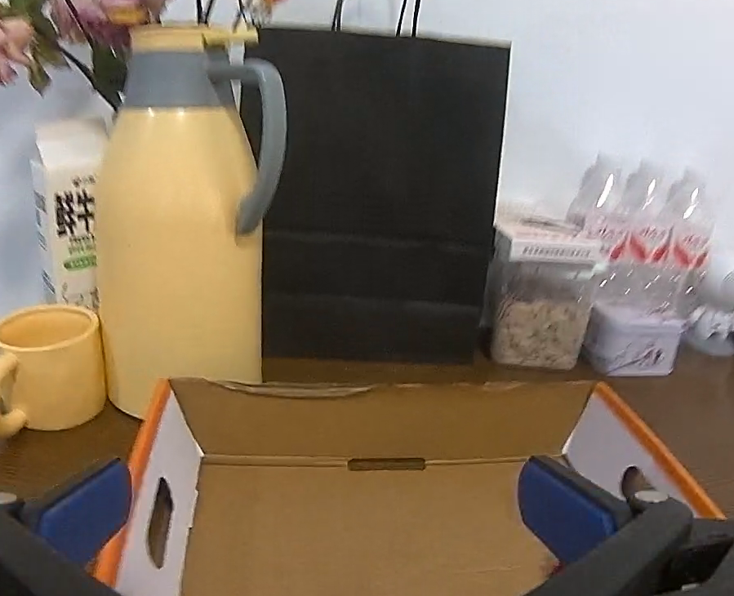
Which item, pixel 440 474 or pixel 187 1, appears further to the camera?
pixel 187 1

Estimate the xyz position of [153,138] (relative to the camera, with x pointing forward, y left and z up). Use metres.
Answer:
(0.412, 0.153, 0.117)

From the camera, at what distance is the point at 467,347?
24.59 inches

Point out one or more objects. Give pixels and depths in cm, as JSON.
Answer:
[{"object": "open cardboard box", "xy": [380, 411], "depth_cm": 43.1}, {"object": "seed jar", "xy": [543, 305], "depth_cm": 60.5}, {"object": "milk carton", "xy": [73, 215], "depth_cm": 49.3}, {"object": "yellow mug", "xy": [45, 371], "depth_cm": 42.1}, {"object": "yellow thermos jug", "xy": [184, 248], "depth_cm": 43.1}, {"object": "black paper bag", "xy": [380, 191], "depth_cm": 57.6}]

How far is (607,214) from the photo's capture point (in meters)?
0.681

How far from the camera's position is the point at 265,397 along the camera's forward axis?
0.415 metres

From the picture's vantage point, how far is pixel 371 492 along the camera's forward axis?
416mm

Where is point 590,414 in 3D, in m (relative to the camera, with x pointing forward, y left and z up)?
(0.447, -0.175, -0.089)

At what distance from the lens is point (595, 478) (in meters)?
0.421

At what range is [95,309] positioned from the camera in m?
0.525

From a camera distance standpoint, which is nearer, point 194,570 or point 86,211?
point 194,570

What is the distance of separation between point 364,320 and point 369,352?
0.114 ft

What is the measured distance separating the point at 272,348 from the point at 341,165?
0.647ft

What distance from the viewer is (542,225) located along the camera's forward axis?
601 mm

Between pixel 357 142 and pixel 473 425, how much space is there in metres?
0.282

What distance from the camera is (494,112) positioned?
0.545 metres

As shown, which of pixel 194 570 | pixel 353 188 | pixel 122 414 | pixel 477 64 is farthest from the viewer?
pixel 353 188

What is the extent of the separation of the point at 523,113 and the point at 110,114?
0.467 m
